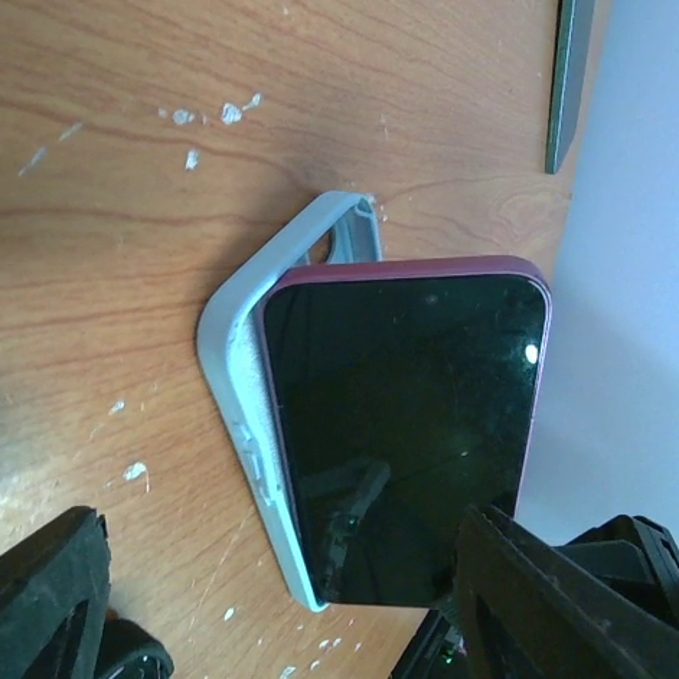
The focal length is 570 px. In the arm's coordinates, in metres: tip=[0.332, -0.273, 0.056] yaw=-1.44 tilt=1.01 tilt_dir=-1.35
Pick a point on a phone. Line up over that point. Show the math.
Phone: pixel (404, 365)
Spot straight below the gripper: (97, 460)
Gap right in the image ≈ 0.064 m
Gap up in the image ≈ 0.009 m
Image right, in the arm's axes = (cos(yaw), sin(yaw)) = (cos(-1.44), sin(-1.44)) = (0.130, -0.991)
Image up, in the arm's axes = (-sin(yaw), cos(yaw)) = (0.991, 0.130)
Move = gap right × image right + gap up × image up = 0.064 × (0.130, -0.991) + 0.009 × (0.991, 0.130) = (0.017, -0.062) m
Goal = tip + move = (0.332, -0.273) + (0.017, -0.062) = (0.349, -0.335) m
Length of the move = √(0.017² + (-0.062)²) = 0.064 m
Lined up already (within 0.02 m)? 0.064 ≥ 0.02, so no
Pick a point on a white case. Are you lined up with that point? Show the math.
White case: pixel (228, 336)
Spot straight below the gripper: (97, 460)
Gap right in the image ≈ 0.033 m
Gap up in the image ≈ 0.020 m
Image right, in the arm's axes = (cos(yaw), sin(yaw)) = (cos(-1.44), sin(-1.44)) = (0.130, -0.991)
Image up, in the arm's axes = (-sin(yaw), cos(yaw)) = (0.991, 0.130)
Move = gap right × image right + gap up × image up = 0.033 × (0.130, -0.991) + 0.020 × (0.991, 0.130) = (0.024, -0.030) m
Goal = tip + move = (0.332, -0.273) + (0.024, -0.030) = (0.356, -0.303) m
Length of the move = √(0.024² + (-0.030)²) = 0.038 m
Lined up (within 0.02 m)? 0.038 ≥ 0.02, so no
